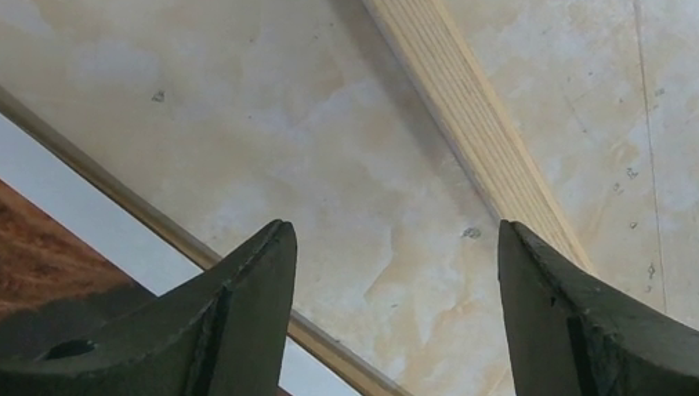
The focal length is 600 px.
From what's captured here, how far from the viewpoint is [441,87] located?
17.7 centimetres

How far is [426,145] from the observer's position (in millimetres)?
190

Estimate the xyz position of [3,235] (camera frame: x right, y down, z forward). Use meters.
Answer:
(-0.104, 0.011, 0.188)

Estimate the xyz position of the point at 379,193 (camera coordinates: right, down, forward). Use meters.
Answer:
(0.010, -0.002, 0.194)

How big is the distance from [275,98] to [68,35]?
0.062m

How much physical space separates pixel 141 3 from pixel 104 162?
5.0cm

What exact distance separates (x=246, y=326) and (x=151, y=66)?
10.6 cm

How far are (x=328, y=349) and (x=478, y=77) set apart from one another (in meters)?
0.104

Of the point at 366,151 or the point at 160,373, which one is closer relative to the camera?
the point at 160,373

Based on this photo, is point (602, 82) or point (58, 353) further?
point (602, 82)

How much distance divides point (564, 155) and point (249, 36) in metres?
0.108

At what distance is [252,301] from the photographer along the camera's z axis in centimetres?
10.8

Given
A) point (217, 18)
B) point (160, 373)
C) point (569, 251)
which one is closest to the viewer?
point (160, 373)

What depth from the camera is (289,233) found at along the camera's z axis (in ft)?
0.469

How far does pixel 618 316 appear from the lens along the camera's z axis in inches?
3.30

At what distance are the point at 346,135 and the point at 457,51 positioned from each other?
1.71 inches

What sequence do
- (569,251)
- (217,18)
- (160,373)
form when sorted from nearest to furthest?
(160,373), (217,18), (569,251)

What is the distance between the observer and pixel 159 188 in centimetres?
19.1

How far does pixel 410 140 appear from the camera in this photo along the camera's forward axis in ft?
0.621

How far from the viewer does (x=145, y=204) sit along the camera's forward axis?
193mm

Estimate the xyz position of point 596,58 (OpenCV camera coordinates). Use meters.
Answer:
(0.079, -0.045, 0.183)

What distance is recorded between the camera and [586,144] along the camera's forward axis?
0.192 metres

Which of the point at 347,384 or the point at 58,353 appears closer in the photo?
the point at 58,353
